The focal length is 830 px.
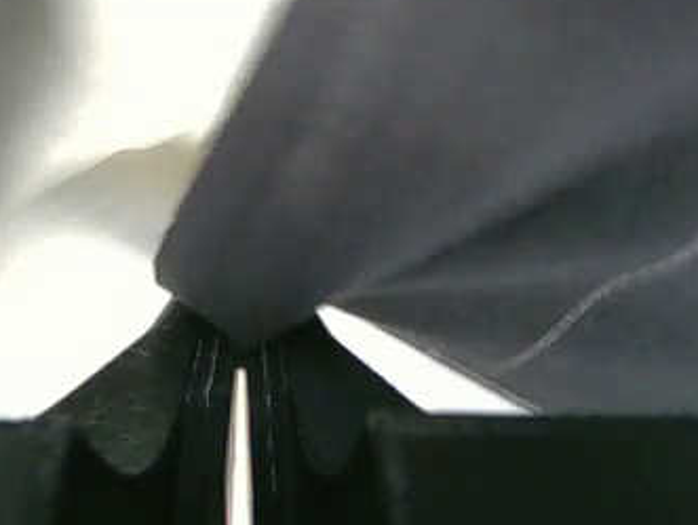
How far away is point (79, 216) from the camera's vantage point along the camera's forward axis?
207 mm

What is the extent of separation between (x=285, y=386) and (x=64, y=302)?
0.152 m

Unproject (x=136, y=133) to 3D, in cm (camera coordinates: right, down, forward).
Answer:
(-5.1, -3.1, 19.2)

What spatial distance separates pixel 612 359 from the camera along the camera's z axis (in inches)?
8.62

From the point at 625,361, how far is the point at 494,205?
0.192ft

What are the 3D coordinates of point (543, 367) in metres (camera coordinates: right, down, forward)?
(0.048, 0.026, 0.219)

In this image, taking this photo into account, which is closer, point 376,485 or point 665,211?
point 376,485

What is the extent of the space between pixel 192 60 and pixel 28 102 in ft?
0.132

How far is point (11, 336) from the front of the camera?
229mm

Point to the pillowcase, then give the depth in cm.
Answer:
[585,87], 17.8 cm

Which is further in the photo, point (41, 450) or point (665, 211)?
point (665, 211)

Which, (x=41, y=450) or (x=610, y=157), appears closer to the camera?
(x=41, y=450)

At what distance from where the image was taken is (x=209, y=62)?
18.0cm

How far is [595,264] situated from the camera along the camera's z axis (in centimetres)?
20.4

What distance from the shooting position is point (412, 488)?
0.034 metres

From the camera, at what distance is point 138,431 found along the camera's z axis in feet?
0.246

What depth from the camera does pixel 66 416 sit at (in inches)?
3.09
